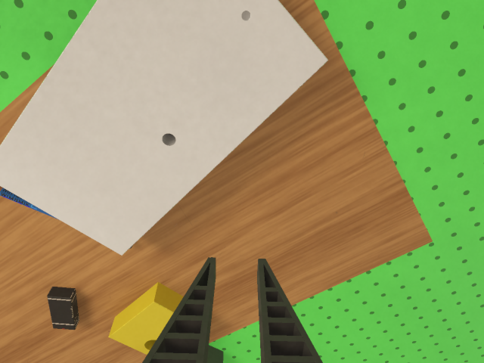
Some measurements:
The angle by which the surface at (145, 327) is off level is 0°.
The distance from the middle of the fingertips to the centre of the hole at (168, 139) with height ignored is 46 millimetres.
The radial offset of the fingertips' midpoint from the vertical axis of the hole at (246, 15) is 92 millimetres.
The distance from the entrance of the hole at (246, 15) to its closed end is 3 millimetres.
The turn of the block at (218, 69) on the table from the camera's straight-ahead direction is 48°.
